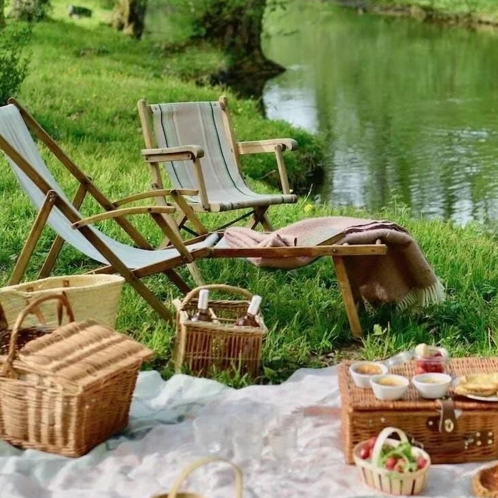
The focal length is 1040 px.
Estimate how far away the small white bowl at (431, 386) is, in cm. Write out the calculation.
Edges: (411, 382), (452, 382)
Physical size ≈ 13.0 cm
Size in pixels = 452 - 411 = 41 px
Depth = focal length · physical size / size in pixels = 1040 · 13.0 / 41 = 329.8 cm
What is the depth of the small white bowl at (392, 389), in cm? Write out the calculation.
Edges: (370, 386), (409, 386)
Physical size ≈ 12.2 cm
Size in pixels = 409 - 370 = 39 px
Depth = focal length · physical size / size in pixels = 1040 · 12.2 / 39 = 325.3 cm
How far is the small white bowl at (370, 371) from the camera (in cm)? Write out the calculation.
Edges: (349, 371), (387, 371)
Physical size ≈ 12.5 cm
Size in pixels = 387 - 349 = 38 px
Depth = focal length · physical size / size in pixels = 1040 · 12.5 / 38 = 342.1 cm
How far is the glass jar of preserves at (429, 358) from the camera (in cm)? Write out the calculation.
Edges: (414, 359), (448, 359)
Physical size ≈ 11.7 cm
Size in pixels = 448 - 414 = 34 px
Depth = focal length · physical size / size in pixels = 1040 · 11.7 / 34 = 357.9 cm
